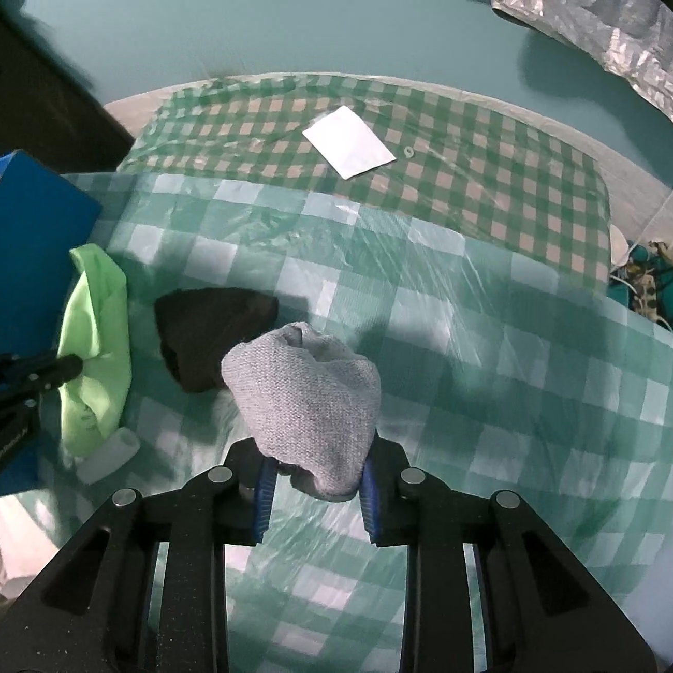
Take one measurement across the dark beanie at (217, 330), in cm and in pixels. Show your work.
True size ≈ 5.2 cm
Edge pixels: (214, 288), (223, 387)
Size in pixels = √((223 − 214)² + (387 − 288)²) = 99 px
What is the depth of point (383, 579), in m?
0.151
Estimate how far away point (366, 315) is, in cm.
17.8
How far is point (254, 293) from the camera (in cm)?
16.8
